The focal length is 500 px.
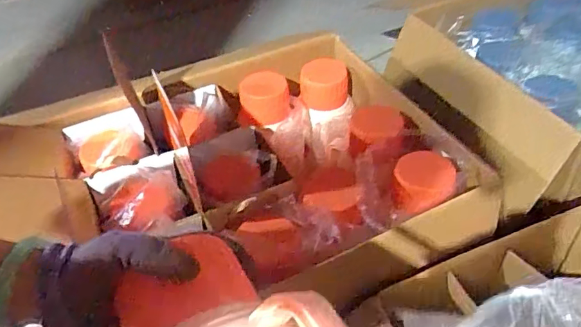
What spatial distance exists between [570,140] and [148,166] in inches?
25.90

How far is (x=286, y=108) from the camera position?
0.978 meters

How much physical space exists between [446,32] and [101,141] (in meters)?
0.736

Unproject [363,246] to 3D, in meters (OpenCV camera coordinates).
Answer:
(0.095, 0.108, 0.650)

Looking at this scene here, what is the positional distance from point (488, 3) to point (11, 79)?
1574 mm

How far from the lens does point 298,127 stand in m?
0.882

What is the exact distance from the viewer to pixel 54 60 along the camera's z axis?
167.2 centimetres

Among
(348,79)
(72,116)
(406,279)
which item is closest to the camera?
(406,279)

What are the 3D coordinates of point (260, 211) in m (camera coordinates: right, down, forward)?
(-0.044, 0.071, 0.729)

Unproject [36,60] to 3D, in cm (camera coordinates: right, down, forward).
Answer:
(-85.9, -35.1, 168.8)

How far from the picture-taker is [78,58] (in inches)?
64.98

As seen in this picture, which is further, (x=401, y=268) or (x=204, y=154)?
(x=204, y=154)

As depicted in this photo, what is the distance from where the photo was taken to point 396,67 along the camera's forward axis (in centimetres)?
109.4

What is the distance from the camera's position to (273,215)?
718 mm

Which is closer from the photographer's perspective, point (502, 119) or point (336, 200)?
point (336, 200)

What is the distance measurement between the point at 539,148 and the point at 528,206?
99 mm

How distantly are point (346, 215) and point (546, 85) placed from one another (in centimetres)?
47.5

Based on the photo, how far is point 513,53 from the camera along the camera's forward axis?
0.950 m

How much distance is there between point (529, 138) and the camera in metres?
0.836

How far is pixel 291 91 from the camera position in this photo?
97.4 cm

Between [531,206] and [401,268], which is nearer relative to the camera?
[401,268]

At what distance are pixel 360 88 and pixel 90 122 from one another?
0.509 metres

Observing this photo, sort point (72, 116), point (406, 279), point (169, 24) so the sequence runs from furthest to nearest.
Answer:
point (169, 24)
point (72, 116)
point (406, 279)
